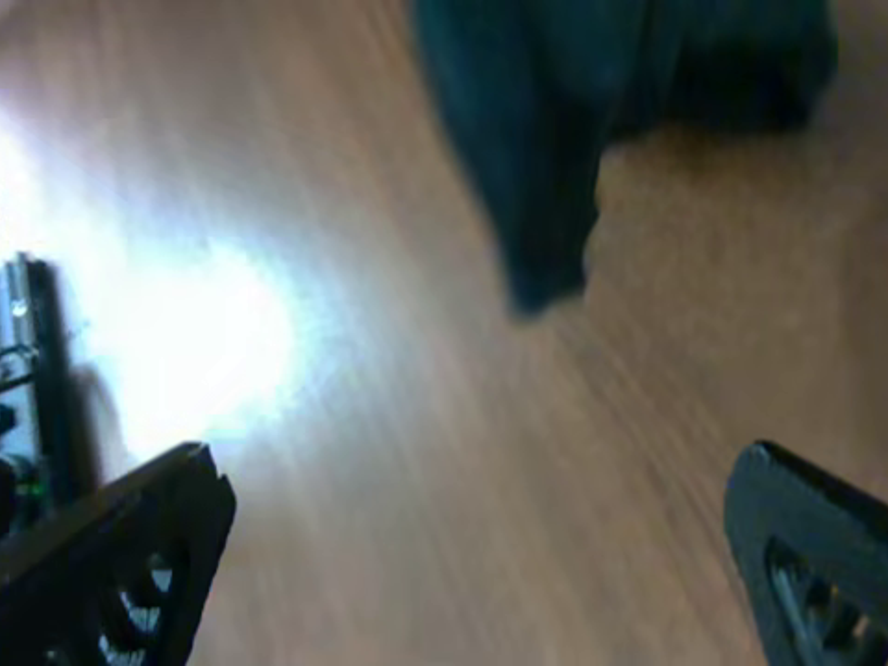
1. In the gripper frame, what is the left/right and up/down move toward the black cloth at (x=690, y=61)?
right: 107 mm / up: 70 mm
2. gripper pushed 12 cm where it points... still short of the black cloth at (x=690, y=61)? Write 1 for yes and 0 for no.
1
